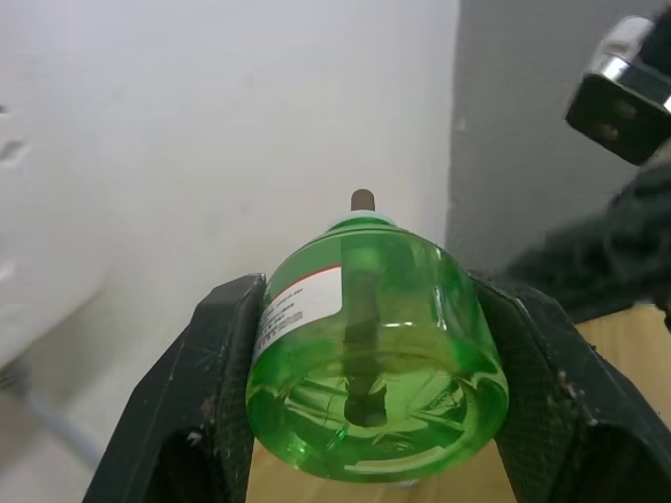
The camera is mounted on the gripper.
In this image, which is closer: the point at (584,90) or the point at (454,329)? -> the point at (454,329)
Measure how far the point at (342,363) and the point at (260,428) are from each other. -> 0.021 m
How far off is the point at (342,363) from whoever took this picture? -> 0.067 m
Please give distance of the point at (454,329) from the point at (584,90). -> 0.142 m
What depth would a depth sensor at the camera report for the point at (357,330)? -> 0.066 m
